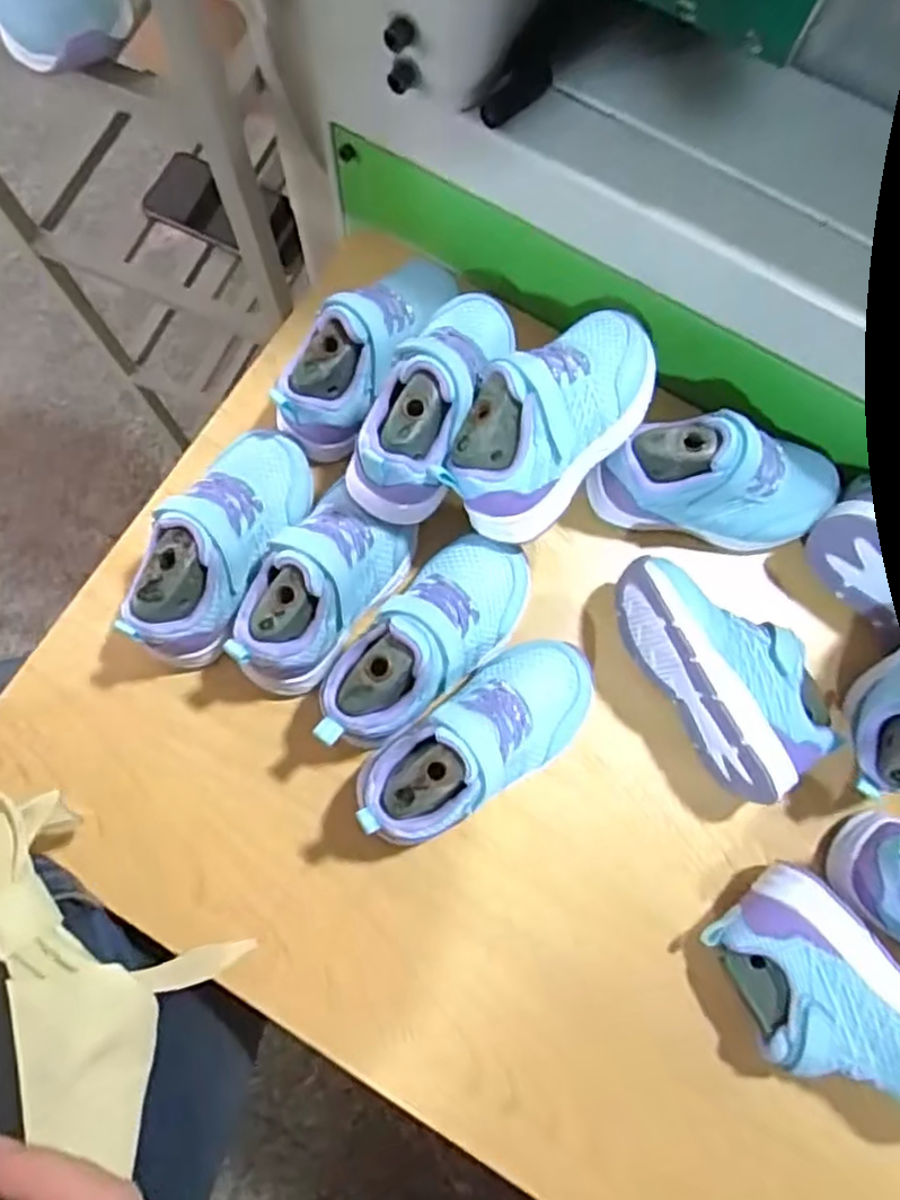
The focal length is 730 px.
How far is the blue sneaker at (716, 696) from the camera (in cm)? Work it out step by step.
Edges: (638, 557), (792, 790)
Actual size parallel to the image plane ≈ 16.7 cm
Size in pixels = sqrt((792 - 638)^2 + (790 - 557)^2) = 279 px
Depth = focal length * actual size / size in pixels = 730 * 16.7 / 279 = 43.7 cm
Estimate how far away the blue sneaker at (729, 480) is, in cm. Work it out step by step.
Edges: (605, 458), (834, 506)
Actual size parallel to the image plane ≈ 14.5 cm
Size in pixels = sqrt((834 - 605)^2 + (506 - 458)^2) = 234 px
Depth = focal length * actual size / size in pixels = 730 * 14.5 / 234 = 45.2 cm
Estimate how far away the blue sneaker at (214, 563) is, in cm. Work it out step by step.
Edges: (281, 433), (146, 648)
Actual size parallel to the image plane ≈ 15.3 cm
Size in pixels = sqrt((281 - 146)^2 + (648 - 433)^2) = 254 px
Depth = focal length * actual size / size in pixels = 730 * 15.3 / 254 = 44.0 cm
